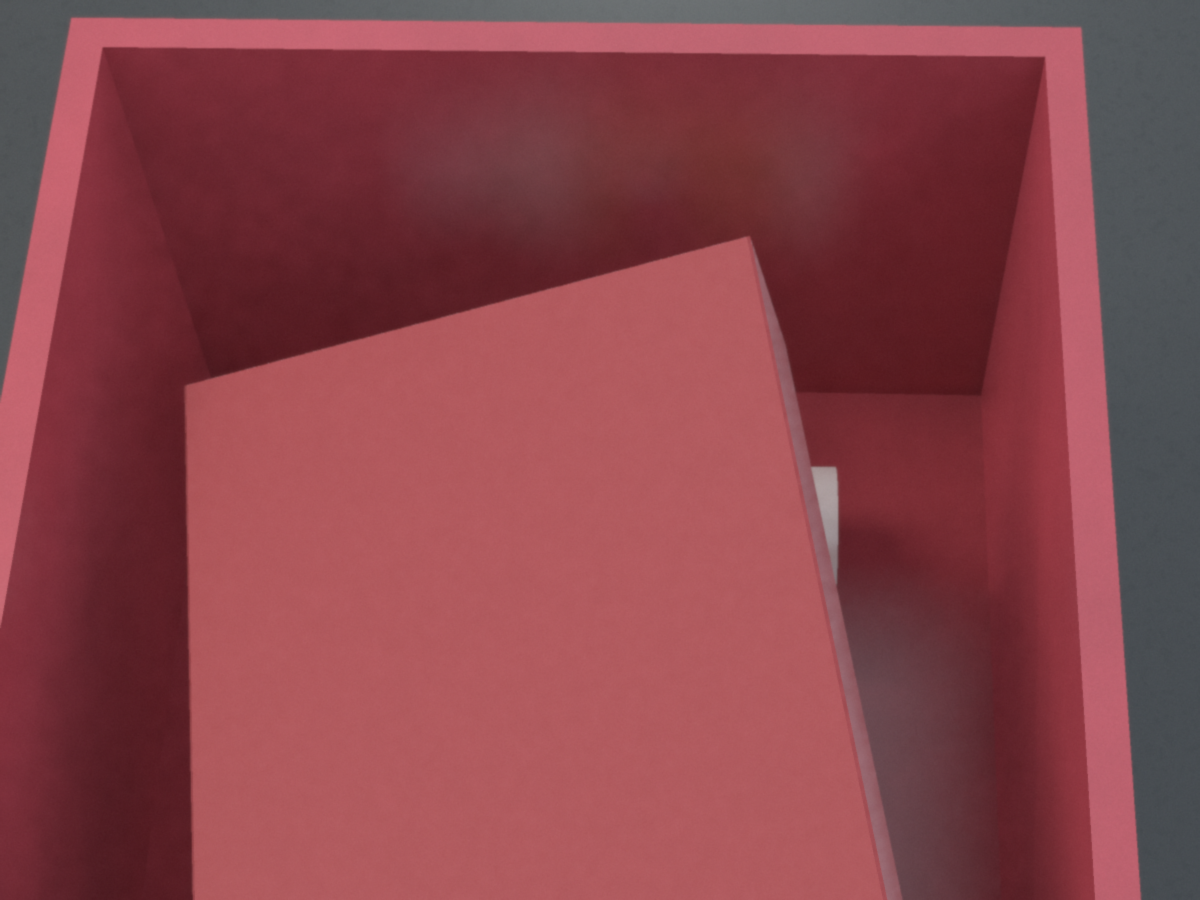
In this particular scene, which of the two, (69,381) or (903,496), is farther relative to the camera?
(903,496)

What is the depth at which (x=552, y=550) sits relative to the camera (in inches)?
22.59

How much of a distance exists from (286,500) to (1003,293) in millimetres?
231

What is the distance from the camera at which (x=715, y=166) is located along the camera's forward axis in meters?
0.679

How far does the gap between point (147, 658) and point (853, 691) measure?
23.4 cm

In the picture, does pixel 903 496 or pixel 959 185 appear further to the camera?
pixel 903 496

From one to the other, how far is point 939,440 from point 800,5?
0.586ft

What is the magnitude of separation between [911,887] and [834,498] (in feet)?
0.364

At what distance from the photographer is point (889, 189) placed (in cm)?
68.5

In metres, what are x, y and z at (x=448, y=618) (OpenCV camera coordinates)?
(-0.035, 0.038, 0.570)

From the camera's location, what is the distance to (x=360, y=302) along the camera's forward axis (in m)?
0.746

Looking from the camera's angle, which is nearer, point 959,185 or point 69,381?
point 69,381

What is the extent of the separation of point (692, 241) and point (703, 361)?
0.122 meters

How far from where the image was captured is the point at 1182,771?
28.23 inches

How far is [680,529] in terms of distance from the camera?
22.35 inches

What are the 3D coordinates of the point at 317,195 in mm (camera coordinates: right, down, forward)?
(-79, -71, 698)

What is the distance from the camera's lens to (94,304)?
64.1 cm

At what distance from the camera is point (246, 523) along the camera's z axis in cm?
60.2

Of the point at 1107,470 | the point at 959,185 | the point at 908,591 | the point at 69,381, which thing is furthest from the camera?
the point at 908,591

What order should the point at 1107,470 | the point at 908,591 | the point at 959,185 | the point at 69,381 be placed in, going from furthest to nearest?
the point at 908,591 > the point at 959,185 > the point at 69,381 > the point at 1107,470

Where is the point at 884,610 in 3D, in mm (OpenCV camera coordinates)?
(84, 48, 742)

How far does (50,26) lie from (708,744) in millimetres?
448

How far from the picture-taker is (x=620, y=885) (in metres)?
0.519
